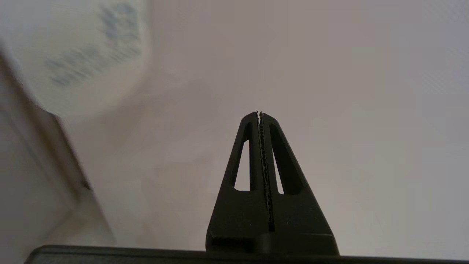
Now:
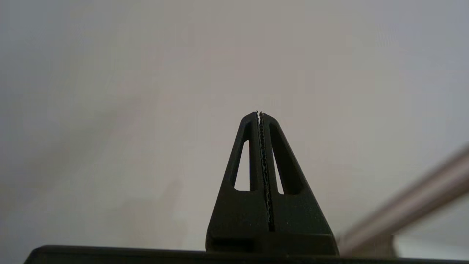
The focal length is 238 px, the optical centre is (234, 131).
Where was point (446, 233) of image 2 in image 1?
out of view
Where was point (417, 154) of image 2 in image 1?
out of view
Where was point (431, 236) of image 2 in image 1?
out of view
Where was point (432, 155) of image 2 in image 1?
out of view
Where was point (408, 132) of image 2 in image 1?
out of view
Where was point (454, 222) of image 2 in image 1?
out of view
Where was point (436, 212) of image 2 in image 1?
out of view
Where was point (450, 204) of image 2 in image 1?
out of view
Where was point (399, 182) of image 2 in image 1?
out of view
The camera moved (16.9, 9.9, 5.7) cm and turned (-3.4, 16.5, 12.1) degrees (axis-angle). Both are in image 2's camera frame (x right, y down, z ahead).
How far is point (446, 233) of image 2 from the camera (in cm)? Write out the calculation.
In image 1: out of view, so can't triangulate
Estimated depth ≈ 51.5 cm
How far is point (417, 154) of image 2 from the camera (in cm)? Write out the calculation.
In image 1: out of view, so can't triangulate
Estimated depth ≈ 37.6 cm
